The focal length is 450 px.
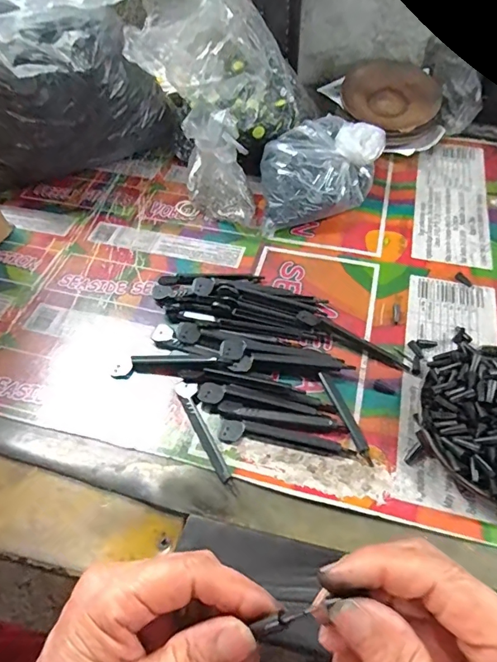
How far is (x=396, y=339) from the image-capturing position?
0.36 meters

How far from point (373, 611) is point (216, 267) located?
310mm

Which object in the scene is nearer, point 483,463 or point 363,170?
point 483,463

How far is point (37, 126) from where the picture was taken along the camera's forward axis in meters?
0.43

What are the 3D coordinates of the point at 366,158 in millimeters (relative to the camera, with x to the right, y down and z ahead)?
(118, -174, 449)

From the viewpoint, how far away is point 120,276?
1.345 feet

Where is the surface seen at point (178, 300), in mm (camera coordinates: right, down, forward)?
(-60, -26, 384)

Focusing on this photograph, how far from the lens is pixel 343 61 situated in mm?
600

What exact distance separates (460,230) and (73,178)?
421 millimetres

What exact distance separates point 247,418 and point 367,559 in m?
0.16

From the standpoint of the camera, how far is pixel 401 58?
0.58m

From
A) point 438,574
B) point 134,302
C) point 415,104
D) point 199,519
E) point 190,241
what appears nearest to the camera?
point 438,574

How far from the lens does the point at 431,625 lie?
18.1cm

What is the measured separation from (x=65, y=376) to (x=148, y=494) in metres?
0.12

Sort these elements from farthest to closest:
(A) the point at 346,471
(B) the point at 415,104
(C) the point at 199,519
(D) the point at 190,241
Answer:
1. (B) the point at 415,104
2. (D) the point at 190,241
3. (A) the point at 346,471
4. (C) the point at 199,519

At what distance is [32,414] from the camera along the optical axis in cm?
32.3

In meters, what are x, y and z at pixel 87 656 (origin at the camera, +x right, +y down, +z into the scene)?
(-0.061, 0.124, 0.170)

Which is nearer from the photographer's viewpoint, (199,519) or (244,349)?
(199,519)

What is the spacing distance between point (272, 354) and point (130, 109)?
318mm

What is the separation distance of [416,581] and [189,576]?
0.09 metres

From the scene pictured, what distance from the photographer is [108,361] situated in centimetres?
34.8

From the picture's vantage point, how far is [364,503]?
27.8 centimetres

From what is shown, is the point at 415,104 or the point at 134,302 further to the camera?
the point at 415,104
